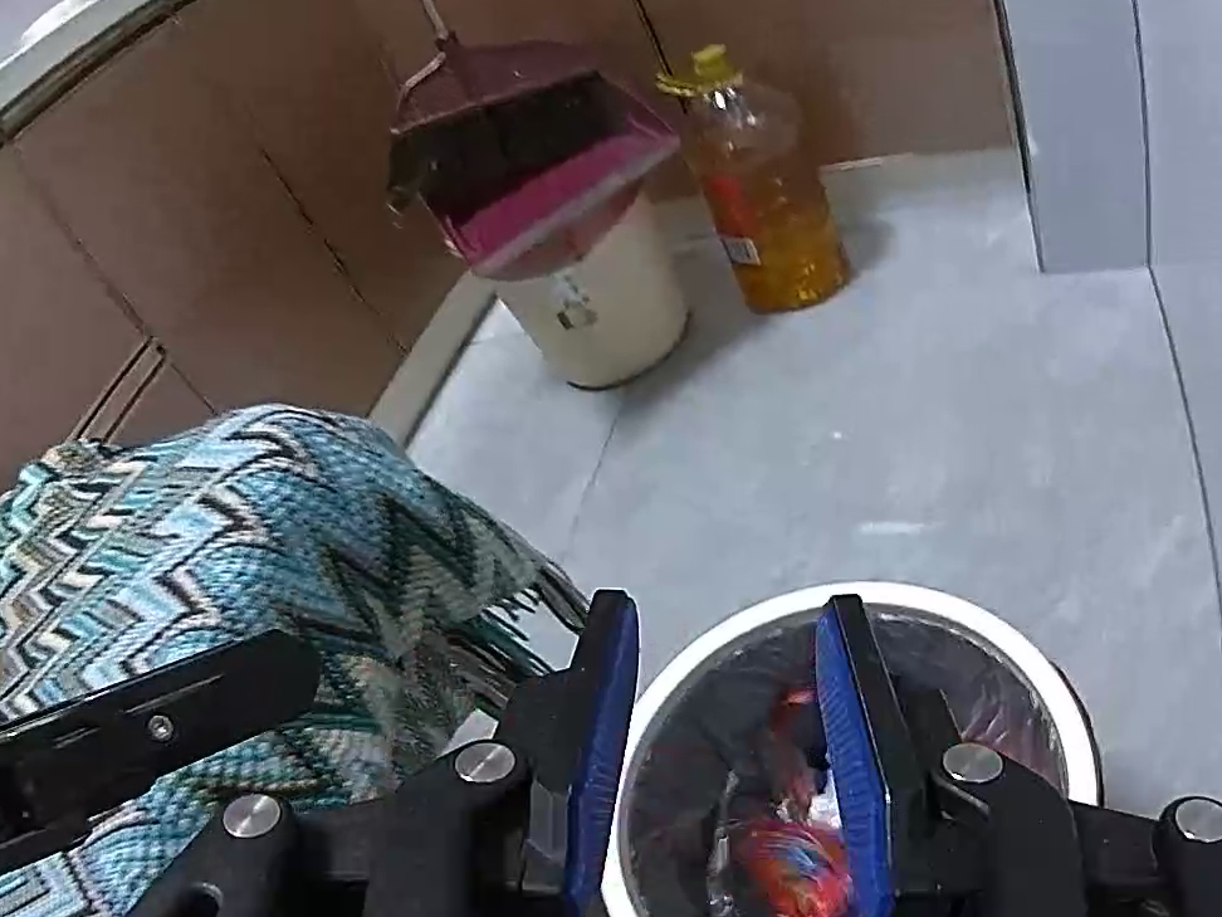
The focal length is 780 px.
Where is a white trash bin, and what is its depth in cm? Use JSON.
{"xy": [605, 318], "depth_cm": 95.4}
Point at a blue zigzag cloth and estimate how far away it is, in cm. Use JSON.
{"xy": [116, 562], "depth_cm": 30.5}
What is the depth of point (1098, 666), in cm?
57.1
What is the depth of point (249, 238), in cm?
85.8
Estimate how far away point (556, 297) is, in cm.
92.0
